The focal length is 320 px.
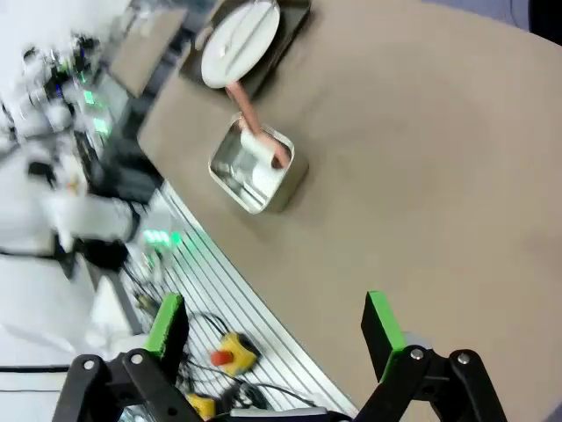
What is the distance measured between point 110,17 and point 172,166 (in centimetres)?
402.0

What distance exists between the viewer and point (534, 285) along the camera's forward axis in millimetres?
282

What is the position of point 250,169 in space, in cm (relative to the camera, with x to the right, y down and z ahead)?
(-5.9, -8.9, 59.4)

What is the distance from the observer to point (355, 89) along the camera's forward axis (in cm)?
48.2

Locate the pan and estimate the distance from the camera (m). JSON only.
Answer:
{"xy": [250, 171], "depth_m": 0.593}

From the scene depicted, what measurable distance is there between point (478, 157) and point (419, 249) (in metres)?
0.142

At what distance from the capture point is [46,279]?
2662mm

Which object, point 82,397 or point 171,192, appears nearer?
point 82,397

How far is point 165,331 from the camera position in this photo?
4.41 inches

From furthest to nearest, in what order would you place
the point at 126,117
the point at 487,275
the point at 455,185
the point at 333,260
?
the point at 126,117, the point at 333,260, the point at 455,185, the point at 487,275

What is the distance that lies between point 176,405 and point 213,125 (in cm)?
68.5

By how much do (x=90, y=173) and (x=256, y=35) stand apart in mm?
1615

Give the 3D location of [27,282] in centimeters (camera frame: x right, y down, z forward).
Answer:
(-258.5, 67.2, 245.2)

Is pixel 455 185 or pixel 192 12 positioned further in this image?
pixel 192 12

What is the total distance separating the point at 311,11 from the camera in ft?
1.895

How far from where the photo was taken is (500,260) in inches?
12.34

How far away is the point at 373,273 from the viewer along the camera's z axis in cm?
41.3

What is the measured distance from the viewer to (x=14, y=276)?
2.354 meters
